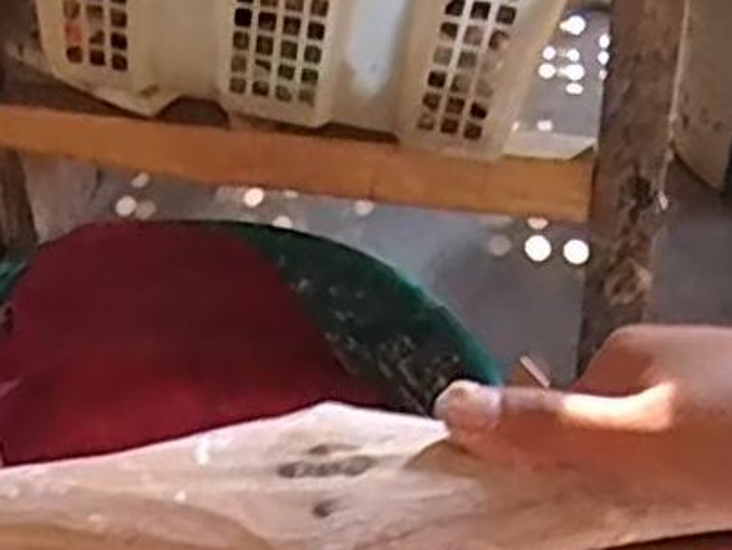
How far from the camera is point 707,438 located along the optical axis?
0.31m

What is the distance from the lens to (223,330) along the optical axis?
2.835 ft

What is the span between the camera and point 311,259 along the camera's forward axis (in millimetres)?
872

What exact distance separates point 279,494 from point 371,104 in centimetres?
47.4

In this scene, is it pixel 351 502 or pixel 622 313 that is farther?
pixel 622 313

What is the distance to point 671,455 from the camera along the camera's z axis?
1.024ft

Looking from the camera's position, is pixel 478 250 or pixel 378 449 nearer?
pixel 378 449

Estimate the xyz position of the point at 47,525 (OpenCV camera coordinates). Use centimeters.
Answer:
(-8.9, 7.0, 32.3)

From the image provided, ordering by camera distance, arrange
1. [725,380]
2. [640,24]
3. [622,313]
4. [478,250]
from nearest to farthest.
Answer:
[725,380], [640,24], [622,313], [478,250]

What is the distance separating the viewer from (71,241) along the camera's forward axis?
2.840ft

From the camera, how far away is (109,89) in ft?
2.56

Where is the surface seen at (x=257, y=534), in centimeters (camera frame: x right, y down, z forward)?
(-2.9, 7.0, 31.6)

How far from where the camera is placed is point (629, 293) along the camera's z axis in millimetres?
812

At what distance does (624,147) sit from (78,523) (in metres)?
0.53

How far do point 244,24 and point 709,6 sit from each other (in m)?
0.62

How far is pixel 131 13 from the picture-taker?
2.396 ft

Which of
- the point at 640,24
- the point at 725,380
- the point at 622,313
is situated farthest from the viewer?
the point at 622,313

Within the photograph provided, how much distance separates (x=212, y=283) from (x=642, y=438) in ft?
1.91

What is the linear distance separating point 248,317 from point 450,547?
0.56 m

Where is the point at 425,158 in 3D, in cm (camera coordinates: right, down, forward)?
(4.0, -7.9, 79.5)

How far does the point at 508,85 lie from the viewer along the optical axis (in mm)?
735

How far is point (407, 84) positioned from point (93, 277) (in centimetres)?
28.5
